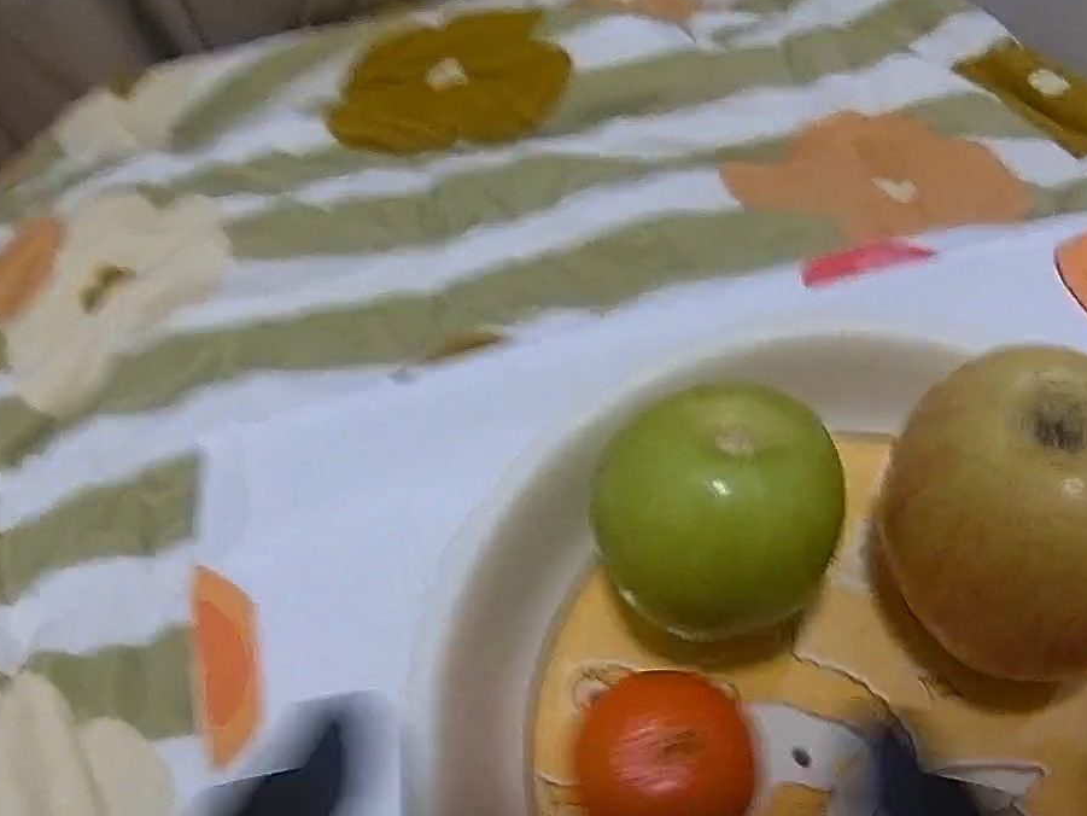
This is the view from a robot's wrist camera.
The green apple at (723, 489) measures 5.0 cm across.
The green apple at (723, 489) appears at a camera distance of 13.4 cm.
